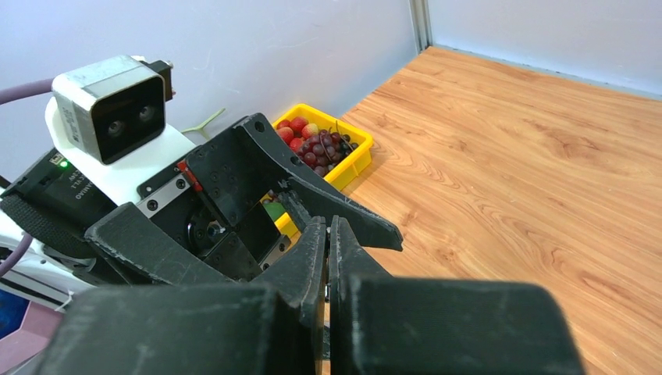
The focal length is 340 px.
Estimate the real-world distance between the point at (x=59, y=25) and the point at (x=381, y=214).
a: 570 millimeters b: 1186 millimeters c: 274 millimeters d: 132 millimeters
a
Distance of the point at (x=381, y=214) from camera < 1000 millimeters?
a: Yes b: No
a
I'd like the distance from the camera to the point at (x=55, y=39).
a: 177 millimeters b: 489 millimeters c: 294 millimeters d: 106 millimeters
b
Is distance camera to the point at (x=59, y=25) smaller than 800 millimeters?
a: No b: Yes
b
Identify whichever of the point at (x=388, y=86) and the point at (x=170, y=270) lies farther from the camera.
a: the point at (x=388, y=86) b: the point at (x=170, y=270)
a
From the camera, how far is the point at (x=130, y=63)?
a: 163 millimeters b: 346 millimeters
a
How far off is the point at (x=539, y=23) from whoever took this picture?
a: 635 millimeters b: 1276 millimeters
a
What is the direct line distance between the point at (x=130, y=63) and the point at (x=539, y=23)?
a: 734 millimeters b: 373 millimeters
a
